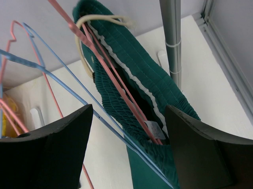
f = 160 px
Please report the distance between the lens and the point at (44, 166). Report lengths in centimetres. It's roughly 7.1 cm from the lens.
Which sits in front relative to the camera, the point at (227, 100) or the point at (70, 169)? The point at (70, 169) is closer to the camera.
Is it the point at (227, 118) or the point at (71, 60) that's farther from the camera? The point at (71, 60) lies farther out.
Of the point at (35, 71) and the point at (19, 47), which sits deeper in the scene? The point at (35, 71), by depth.
What distance is there between the point at (227, 118) and the point at (19, 47)? Report lengths in centimetres. Somewhere around 73.2 cm.
Determine the distance from the point at (70, 169) to the point at (71, 60). Report lengths in centimetres. ~62.0 cm
